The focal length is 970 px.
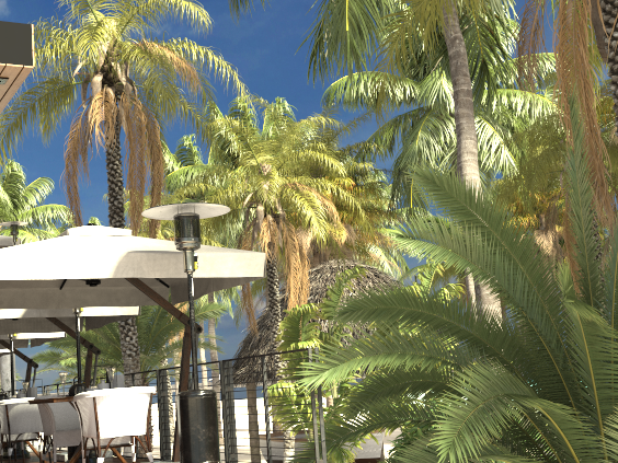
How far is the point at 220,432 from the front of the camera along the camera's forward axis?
48.8 m

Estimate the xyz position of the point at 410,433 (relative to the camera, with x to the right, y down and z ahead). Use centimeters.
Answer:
(149, 299, 1424)

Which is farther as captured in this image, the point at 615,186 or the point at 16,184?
the point at 16,184

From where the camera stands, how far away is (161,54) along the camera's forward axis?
2214cm

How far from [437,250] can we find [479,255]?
0.44m

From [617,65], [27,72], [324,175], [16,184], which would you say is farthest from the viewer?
[16,184]

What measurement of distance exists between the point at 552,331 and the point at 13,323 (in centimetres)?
768

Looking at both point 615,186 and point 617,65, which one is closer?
point 617,65

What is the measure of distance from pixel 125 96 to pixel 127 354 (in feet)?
19.9

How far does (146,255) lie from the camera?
7.96 m

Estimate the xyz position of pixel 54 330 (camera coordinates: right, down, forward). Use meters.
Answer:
(-3.47, 1.35, 13.23)

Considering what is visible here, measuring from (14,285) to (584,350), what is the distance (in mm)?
5543

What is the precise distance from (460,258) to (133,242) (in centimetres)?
290

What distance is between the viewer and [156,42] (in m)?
23.2

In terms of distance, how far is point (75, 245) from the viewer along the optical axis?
8.04 metres

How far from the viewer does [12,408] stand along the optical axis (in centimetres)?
1059

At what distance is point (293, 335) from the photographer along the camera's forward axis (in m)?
17.2

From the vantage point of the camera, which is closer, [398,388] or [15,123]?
[398,388]

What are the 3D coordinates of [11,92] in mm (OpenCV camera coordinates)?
(-2175, -1016, 7134)

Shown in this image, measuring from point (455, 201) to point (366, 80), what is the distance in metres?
24.5

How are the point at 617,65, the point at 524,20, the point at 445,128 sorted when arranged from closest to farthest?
the point at 617,65 < the point at 524,20 < the point at 445,128

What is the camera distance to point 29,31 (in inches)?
263

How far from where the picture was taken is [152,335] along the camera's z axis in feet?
78.5
